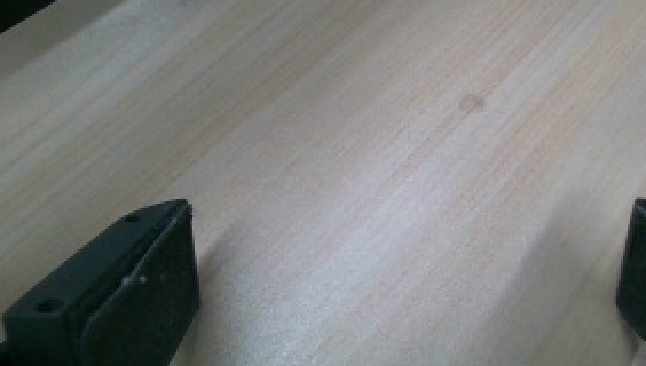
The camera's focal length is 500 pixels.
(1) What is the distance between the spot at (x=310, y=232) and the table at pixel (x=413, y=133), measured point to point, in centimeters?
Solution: 3.5 cm
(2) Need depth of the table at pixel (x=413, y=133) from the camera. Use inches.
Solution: 4.6 in
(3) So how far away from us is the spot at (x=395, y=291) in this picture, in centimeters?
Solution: 10.0 cm
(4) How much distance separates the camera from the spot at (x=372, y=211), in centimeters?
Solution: 10.9 cm
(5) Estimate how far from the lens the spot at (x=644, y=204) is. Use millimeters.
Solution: 78 mm
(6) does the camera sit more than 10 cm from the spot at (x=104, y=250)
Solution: nope
